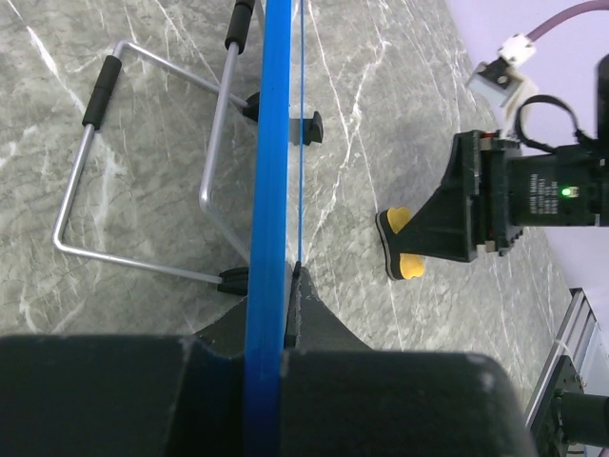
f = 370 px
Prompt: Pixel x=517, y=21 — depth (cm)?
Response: 61.7 cm.

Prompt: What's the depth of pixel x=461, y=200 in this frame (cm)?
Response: 31.0 cm.

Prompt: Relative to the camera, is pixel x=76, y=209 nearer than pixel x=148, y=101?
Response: Yes.

